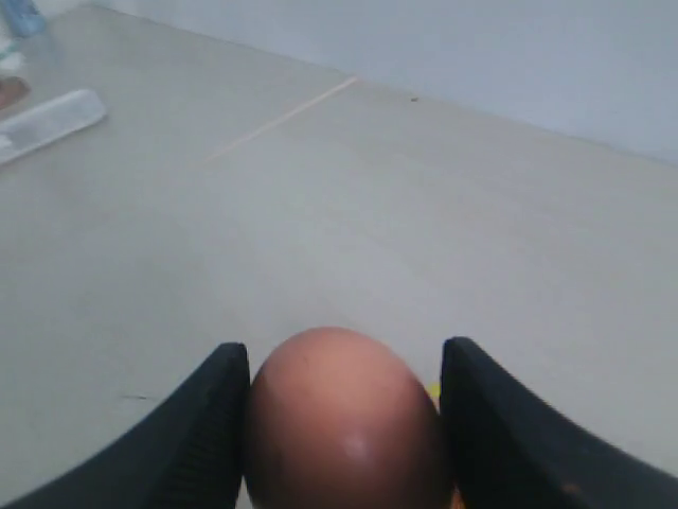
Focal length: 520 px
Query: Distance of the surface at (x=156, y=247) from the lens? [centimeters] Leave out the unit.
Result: 49.9
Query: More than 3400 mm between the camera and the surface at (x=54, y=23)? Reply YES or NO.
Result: NO.
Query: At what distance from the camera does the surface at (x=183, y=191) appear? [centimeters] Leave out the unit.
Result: 57.2
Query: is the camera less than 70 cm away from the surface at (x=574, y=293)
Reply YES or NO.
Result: YES.
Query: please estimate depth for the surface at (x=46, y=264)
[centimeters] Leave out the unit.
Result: 52.3
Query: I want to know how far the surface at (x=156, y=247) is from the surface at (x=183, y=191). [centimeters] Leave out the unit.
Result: 9.5
